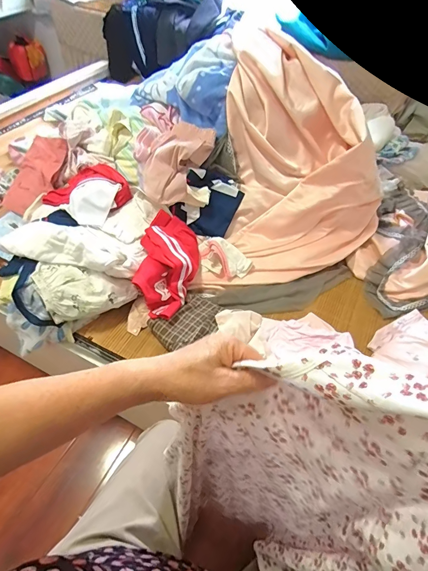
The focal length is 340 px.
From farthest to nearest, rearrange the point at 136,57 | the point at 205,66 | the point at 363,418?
the point at 136,57 > the point at 205,66 > the point at 363,418

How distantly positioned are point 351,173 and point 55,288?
0.779m

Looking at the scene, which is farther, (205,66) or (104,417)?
(205,66)

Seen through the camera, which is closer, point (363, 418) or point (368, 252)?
point (363, 418)

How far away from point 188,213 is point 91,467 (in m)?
0.797

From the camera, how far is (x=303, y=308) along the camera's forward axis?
0.917 m

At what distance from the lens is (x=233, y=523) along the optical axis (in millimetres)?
986

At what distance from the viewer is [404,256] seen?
3.123 ft

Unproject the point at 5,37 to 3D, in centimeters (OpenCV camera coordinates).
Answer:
(-103.8, -123.4, 170.3)

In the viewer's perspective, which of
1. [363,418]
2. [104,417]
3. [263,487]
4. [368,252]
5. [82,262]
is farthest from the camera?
[368,252]

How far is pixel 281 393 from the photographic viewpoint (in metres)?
0.334

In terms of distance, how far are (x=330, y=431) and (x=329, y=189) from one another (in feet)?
2.462

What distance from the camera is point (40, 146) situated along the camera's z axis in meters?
0.964

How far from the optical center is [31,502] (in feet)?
3.096

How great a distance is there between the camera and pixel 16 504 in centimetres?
93.3

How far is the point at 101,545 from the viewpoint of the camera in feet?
1.512

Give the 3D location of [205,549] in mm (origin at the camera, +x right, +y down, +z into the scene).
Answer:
(-24, 746, 967)

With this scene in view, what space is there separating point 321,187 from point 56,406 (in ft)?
2.741

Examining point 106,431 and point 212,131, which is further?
point 106,431

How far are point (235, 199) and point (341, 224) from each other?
317 millimetres

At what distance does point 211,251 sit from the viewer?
2.962 ft

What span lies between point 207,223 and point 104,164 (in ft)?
1.035

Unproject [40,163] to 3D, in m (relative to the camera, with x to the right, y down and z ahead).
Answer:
(-0.473, -0.331, 0.930)
